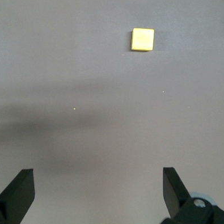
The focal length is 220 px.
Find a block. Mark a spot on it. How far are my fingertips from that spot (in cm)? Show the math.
Where the fingertips would meet: pixel (98, 172), depth ≈ 16.4 cm
Block: pixel (142, 39), depth ≈ 53.0 cm
Ahead = object depth - fingertip depth = 53.0 - 16.4 = 36.6 cm
Right of the fingertips ≈ 8.2 cm
Down from the fingertips ≈ -18.6 cm
Straight-line distance = √(ahead² + right² + down²) = √(36.6² + 8.2² + (-18.6)²) = 41.9 cm
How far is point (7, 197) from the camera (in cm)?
11.6
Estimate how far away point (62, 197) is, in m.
0.653
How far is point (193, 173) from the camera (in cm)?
62.5
